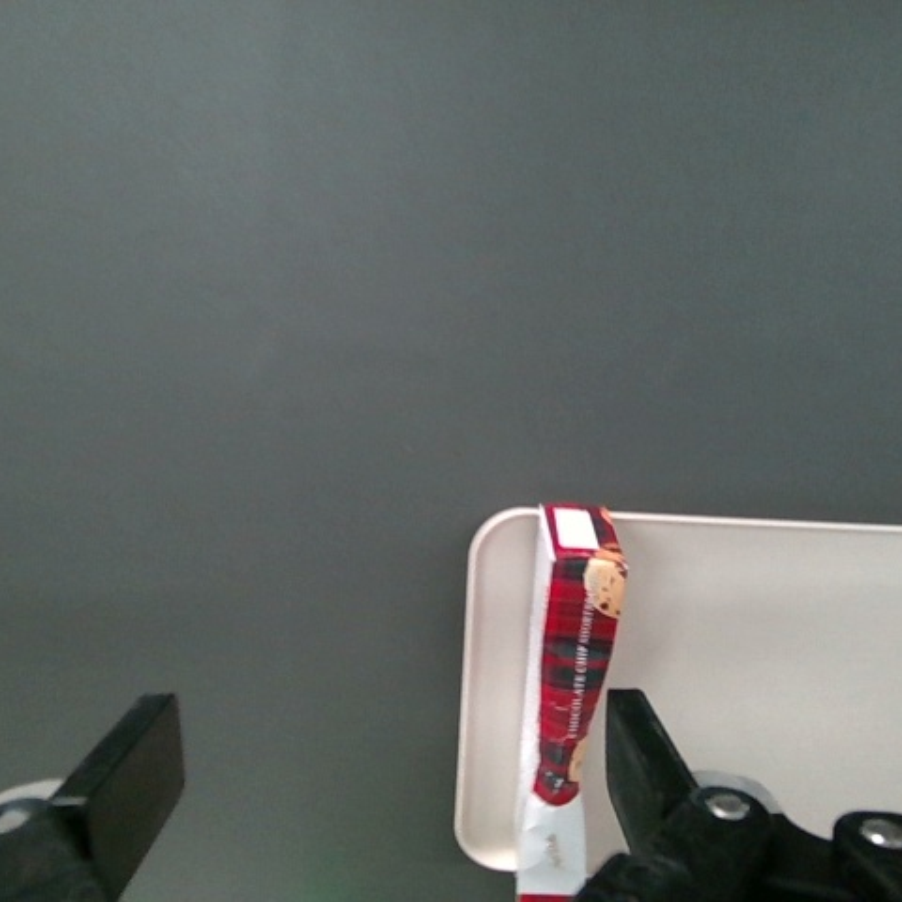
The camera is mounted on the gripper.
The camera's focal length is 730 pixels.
Tell me whether the jaws would still fall short of the tray located at (833, 658) once pushed 20 inches along their axis. Return a boolean.
false

Sideways adjustment for the tray located at (833, 658)? Reply in plain English.
Maybe 10.7 inches to the right.

